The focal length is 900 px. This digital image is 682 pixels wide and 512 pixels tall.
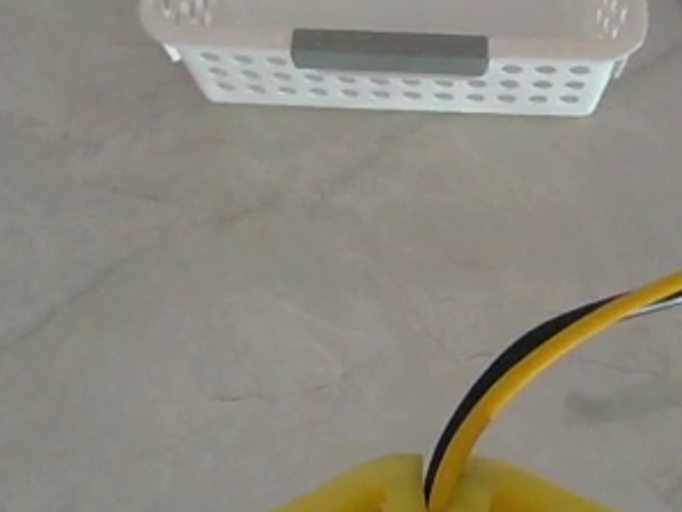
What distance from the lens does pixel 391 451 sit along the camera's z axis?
39.1 centimetres

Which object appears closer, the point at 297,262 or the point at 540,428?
the point at 540,428

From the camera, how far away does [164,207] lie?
434mm

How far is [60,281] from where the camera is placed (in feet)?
1.40

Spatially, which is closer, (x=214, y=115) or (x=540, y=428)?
(x=540, y=428)

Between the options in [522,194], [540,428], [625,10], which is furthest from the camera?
[522,194]

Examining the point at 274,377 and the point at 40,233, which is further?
the point at 40,233

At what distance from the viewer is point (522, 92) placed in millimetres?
404

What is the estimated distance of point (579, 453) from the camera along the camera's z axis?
383 mm

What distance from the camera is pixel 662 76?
1.414ft

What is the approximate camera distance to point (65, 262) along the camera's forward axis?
430 mm

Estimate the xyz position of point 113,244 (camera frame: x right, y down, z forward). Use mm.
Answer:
(-104, -6, 431)

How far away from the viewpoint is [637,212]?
0.41 metres

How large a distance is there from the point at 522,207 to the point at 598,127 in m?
0.06

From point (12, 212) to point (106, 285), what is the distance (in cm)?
6.1

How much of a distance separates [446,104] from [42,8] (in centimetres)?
21.9

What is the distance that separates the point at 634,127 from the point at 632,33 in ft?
0.28

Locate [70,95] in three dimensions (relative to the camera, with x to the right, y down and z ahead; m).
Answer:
(-0.134, -0.081, 0.458)

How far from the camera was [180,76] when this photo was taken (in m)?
0.46

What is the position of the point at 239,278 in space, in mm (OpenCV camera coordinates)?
(-45, 9, 421)

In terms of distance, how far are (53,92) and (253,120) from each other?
0.10 metres

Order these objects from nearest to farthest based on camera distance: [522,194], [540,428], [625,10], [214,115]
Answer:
1. [625,10]
2. [540,428]
3. [522,194]
4. [214,115]

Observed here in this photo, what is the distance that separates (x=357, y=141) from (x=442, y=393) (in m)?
0.13
